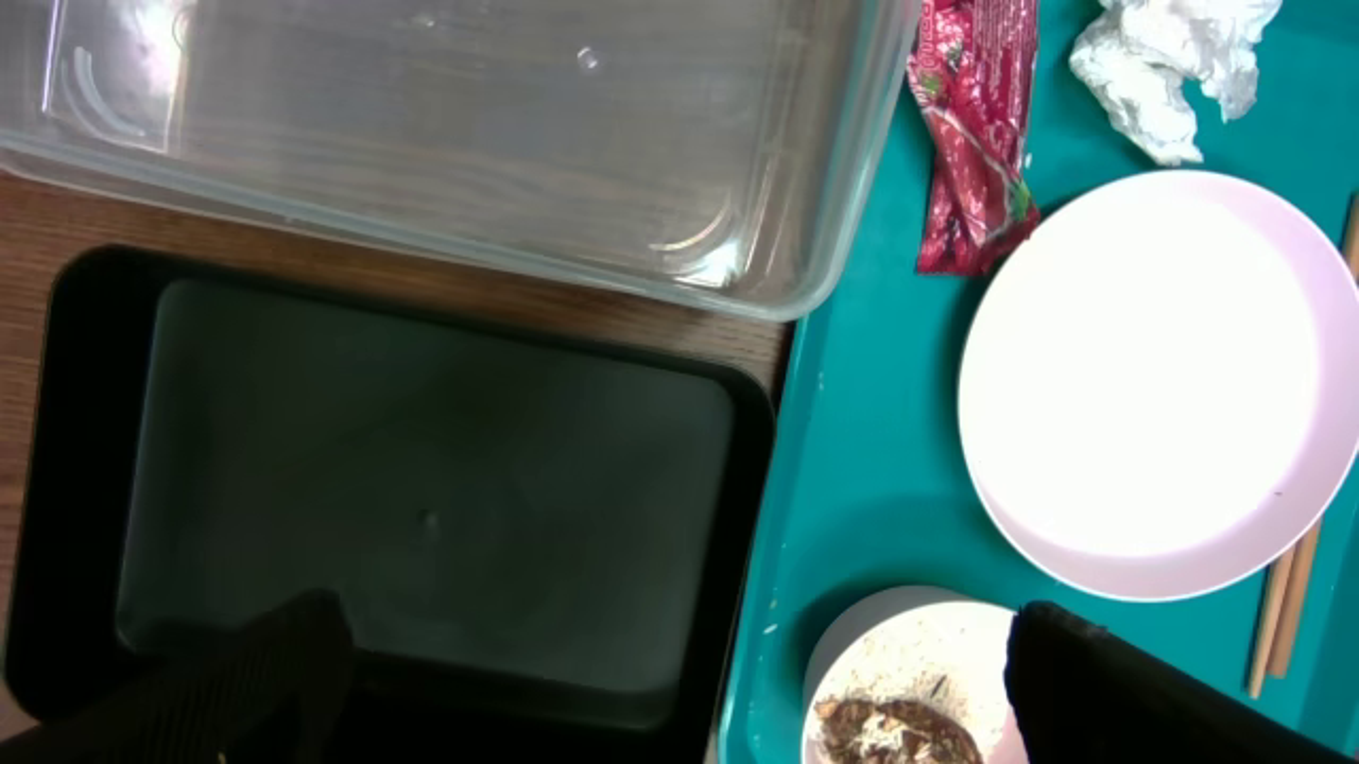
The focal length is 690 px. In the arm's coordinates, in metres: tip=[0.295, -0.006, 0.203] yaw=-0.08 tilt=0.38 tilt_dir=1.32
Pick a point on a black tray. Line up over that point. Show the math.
Black tray: at (474, 474)
Where the gripper would land: (645, 423)
Gap right in the picture ≈ -0.075 m
Gap up in the picture ≈ -0.023 m
Picture right, in the arm's axes = (cos(yaw), sin(yaw)) = (cos(-0.08), sin(-0.08)) = (0.997, -0.080)
Picture up, in the arm's axes = (-sin(yaw), cos(yaw)) = (0.080, 0.997)
Move = gap right * picture right + gap up * picture up = -0.075 * (0.997, -0.080) + (-0.023) * (0.080, 0.997) = (-0.077, -0.017) m
New position = tip + move = (0.295, -0.006) + (-0.077, -0.017) = (0.218, -0.023) m
Length of the move = sqrt((-0.077)^2 + (-0.017)^2) = 0.079 m
Lined up before the move (within 0.02 m)? 0.079 >= 0.02, so no
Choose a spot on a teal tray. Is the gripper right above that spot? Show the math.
Teal tray: at (875, 523)
Where the gripper would land: (645, 423)
Gap right in the picture ≈ 0.105 m
Gap up in the picture ≈ -0.046 m
Picture right, in the arm's axes = (cos(yaw), sin(yaw)) = (cos(-0.08), sin(-0.08)) = (0.997, -0.080)
Picture up, in the arm's axes = (-sin(yaw), cos(yaw)) = (0.080, 0.997)
Move = gap right * picture right + gap up * picture up = 0.105 * (0.997, -0.080) + (-0.046) * (0.080, 0.997) = (0.101, -0.054) m
New position = tip + move = (0.295, -0.006) + (0.101, -0.054) = (0.396, -0.060) m
Length of the move = sqrt(0.101^2 + (-0.054)^2) = 0.115 m
Lined up (within 0.02 m)? 0.115 >= 0.02, so no
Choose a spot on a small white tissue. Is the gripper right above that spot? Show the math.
Small white tissue: at (1158, 41)
Where the gripper would land: (645, 423)
Gap right in the picture ≈ 0.200 m
Gap up in the picture ≈ 0.157 m
Picture right, in the arm's axes = (cos(yaw), sin(yaw)) = (cos(-0.08), sin(-0.08)) = (0.997, -0.080)
Picture up, in the arm's axes = (-sin(yaw), cos(yaw)) = (0.080, 0.997)
Move = gap right * picture right + gap up * picture up = 0.200 * (0.997, -0.080) + 0.157 * (0.080, 0.997) = (0.212, 0.141) m
New position = tip + move = (0.295, -0.006) + (0.212, 0.141) = (0.507, 0.135) m
Length of the move = sqrt(0.212^2 + 0.141^2) = 0.255 m
Lined up (within 0.02 m)? 0.255 >= 0.02, so no
